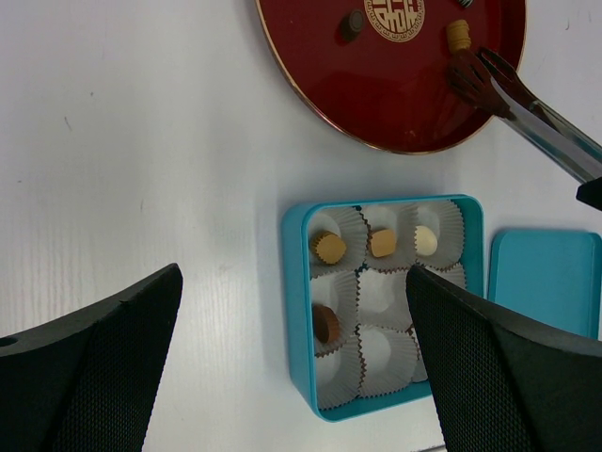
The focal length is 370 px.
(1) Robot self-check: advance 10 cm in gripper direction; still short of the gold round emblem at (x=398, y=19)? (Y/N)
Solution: Y
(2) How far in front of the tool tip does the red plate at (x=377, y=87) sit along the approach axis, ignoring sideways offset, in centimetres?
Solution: 25.3 cm
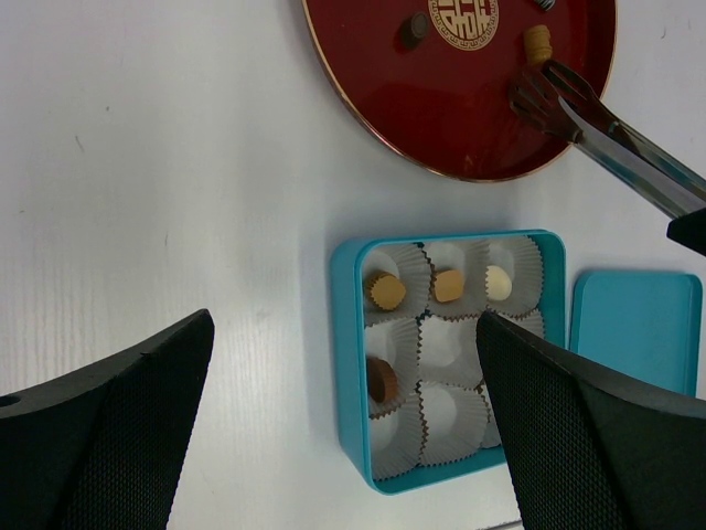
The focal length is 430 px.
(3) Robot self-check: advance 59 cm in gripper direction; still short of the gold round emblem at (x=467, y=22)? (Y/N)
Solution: N
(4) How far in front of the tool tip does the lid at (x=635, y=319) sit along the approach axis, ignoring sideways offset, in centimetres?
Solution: 16.7 cm
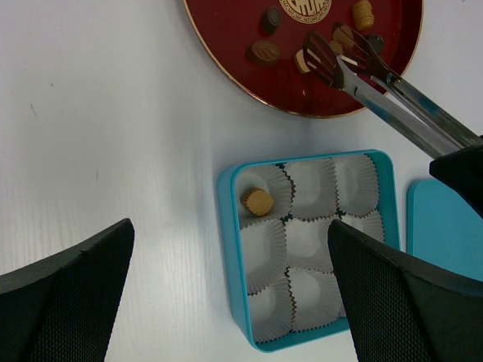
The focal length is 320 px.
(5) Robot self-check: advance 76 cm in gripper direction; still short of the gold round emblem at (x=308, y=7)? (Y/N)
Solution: N
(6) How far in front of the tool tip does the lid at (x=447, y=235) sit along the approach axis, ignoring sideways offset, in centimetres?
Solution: 14.4 cm
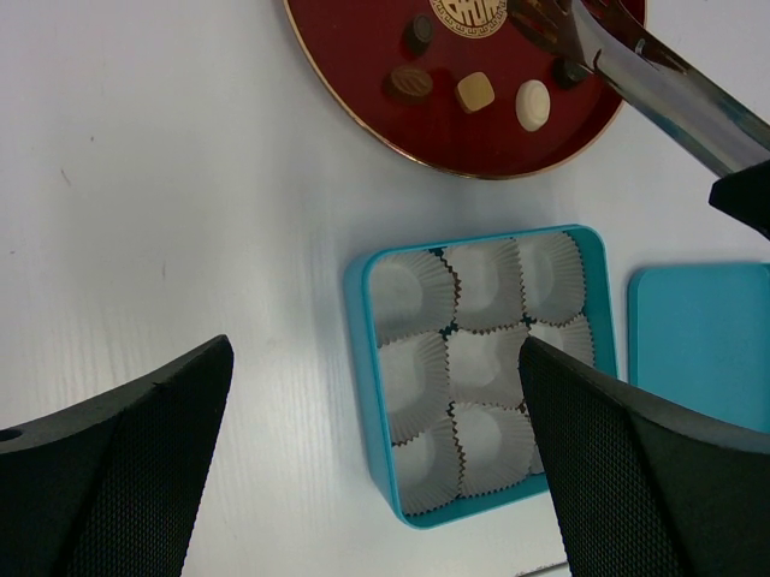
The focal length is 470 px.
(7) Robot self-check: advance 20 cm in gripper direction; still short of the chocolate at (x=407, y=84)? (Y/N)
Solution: Y
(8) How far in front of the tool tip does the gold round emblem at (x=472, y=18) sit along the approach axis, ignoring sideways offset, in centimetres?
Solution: 31.3 cm
